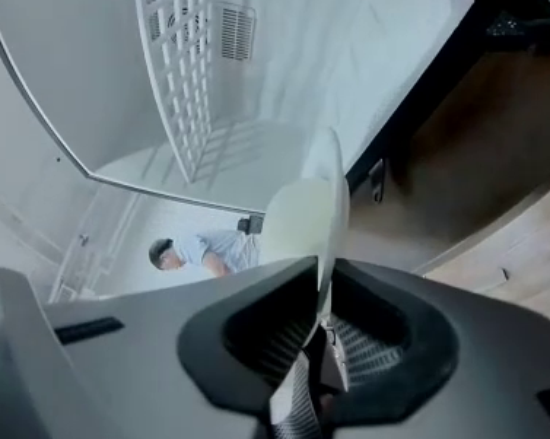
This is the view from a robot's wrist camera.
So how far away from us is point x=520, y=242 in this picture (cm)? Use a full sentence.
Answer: From where the picture was taken, point x=520, y=242 is about 51.3 cm away.
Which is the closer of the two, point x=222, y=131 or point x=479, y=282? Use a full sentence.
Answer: Comparing point x=222, y=131 and point x=479, y=282, the smaller distance from the camera belongs to point x=222, y=131.
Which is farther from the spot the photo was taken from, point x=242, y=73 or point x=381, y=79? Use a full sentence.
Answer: Of the pair point x=242, y=73 and point x=381, y=79, the one farther out is point x=242, y=73.
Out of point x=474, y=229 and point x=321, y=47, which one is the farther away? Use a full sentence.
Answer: Checking point x=474, y=229 against point x=321, y=47, the farther from the camera turns out to be point x=321, y=47.
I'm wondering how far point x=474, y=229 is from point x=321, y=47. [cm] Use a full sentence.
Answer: Measured point to point, point x=321, y=47 and point x=474, y=229 are 32.9 cm apart.
